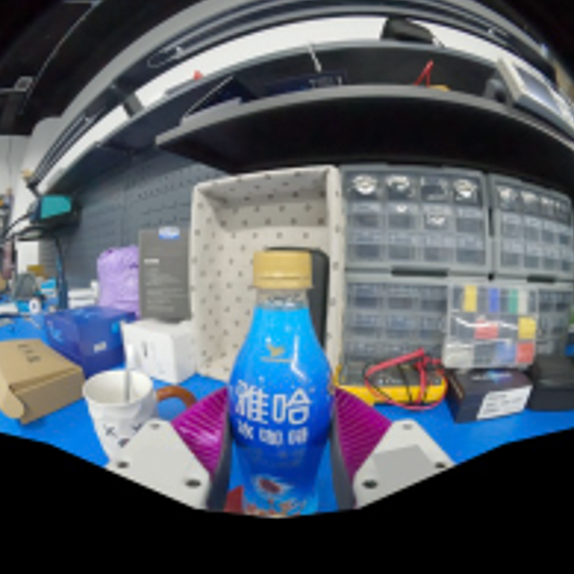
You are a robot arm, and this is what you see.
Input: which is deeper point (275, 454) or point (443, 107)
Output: point (443, 107)
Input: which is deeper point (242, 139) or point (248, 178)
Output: point (242, 139)
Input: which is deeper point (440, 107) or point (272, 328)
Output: point (440, 107)
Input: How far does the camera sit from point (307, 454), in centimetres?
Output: about 10.7 cm
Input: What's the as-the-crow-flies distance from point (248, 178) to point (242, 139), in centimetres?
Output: about 12.9 cm
